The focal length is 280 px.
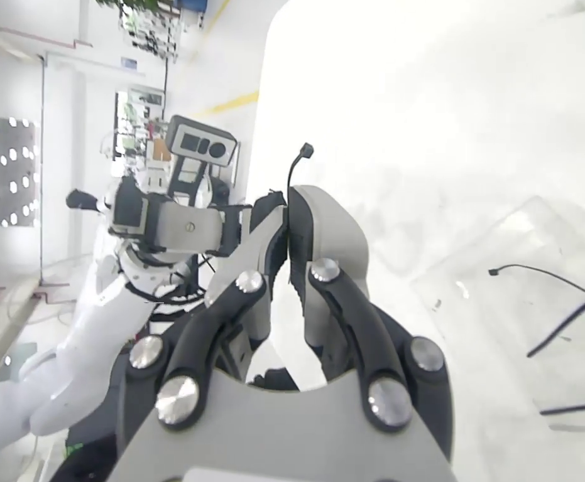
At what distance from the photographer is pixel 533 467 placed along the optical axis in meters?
0.18

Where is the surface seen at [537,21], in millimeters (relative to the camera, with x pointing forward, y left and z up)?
(161, -155, 140)

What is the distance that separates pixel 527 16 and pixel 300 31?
36.1cm

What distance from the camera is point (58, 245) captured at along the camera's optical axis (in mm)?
5679

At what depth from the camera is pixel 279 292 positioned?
1.526 feet

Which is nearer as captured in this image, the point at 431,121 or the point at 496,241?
the point at 496,241

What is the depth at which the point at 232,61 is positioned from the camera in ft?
10.21

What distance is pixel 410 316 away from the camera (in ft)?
0.82

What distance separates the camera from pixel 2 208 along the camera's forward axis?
5.30m

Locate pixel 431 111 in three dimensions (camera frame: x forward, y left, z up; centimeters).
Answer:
(22.5, -11.9, 11.2)

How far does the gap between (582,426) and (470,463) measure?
3.12 inches

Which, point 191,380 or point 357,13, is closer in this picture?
point 191,380

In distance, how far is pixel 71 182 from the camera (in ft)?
18.23

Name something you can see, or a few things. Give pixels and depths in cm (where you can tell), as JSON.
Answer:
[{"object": "black zip tie", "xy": [305, 150]}, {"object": "bench", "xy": [458, 49], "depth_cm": 20.4}]

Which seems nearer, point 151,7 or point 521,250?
point 521,250

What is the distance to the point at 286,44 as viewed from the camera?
0.47 metres

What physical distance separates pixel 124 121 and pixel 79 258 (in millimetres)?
2961

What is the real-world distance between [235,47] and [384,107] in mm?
3630
